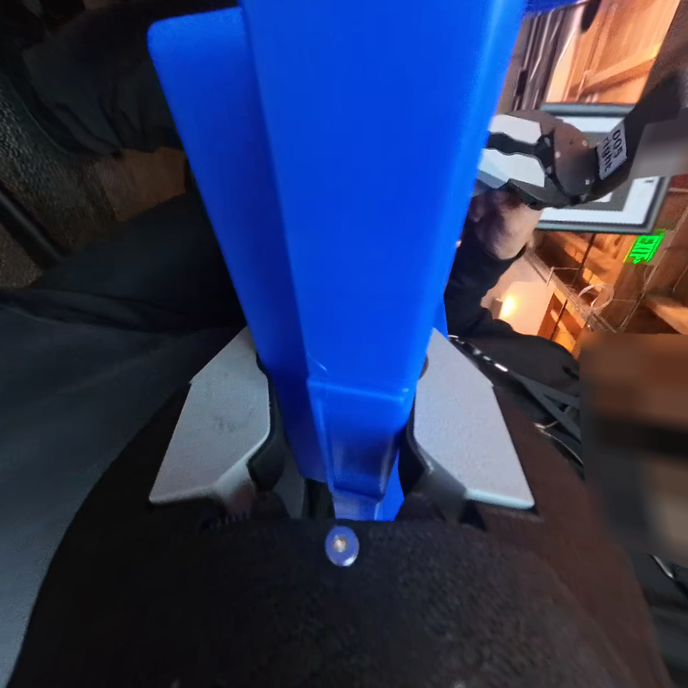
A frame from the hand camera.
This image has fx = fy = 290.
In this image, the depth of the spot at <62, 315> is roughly 19.9 centimeters.
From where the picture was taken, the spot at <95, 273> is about 23.9 centimeters away.
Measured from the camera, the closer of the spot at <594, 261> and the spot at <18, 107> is the spot at <18, 107>.
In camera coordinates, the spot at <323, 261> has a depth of 6.1 centimeters.
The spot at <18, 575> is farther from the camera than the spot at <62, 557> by 7.6 centimeters.
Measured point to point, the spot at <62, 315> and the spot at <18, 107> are 57.0 centimeters apart.
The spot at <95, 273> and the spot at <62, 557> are 26.2 centimeters apart.
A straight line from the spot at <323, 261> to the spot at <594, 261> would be 580.3 centimeters long.
